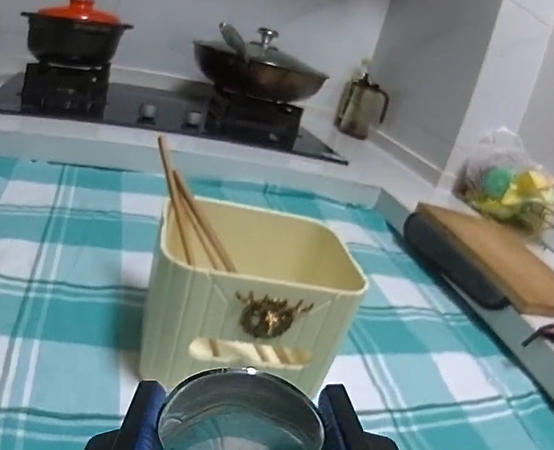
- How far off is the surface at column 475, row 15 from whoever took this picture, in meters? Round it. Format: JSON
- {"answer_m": 0.99}
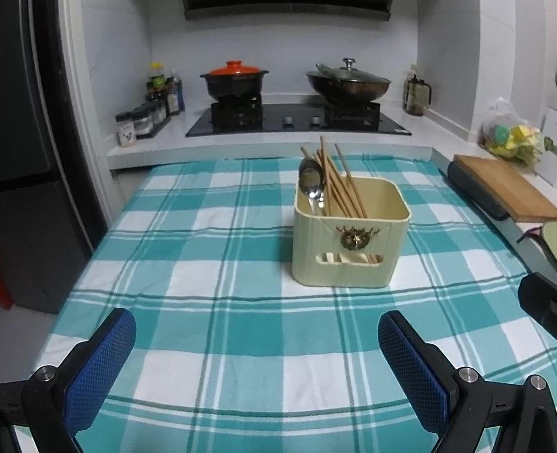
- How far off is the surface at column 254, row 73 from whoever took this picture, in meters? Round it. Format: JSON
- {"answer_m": 0.91}
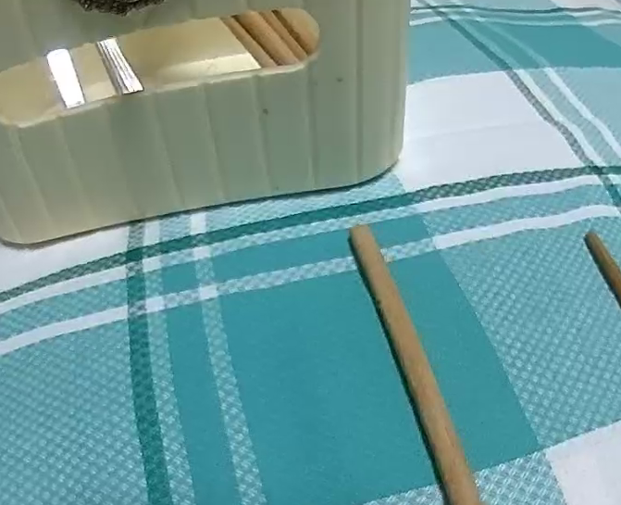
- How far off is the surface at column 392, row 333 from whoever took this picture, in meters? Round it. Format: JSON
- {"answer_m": 0.15}
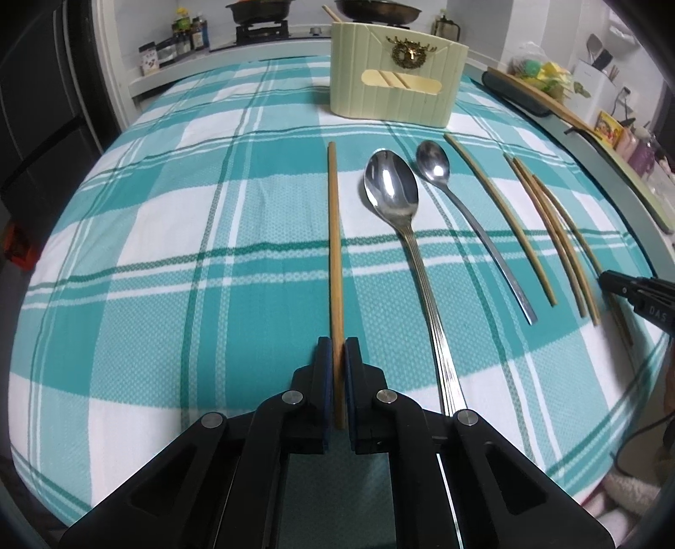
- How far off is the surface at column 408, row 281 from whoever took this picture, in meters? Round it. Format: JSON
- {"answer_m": 0.15}
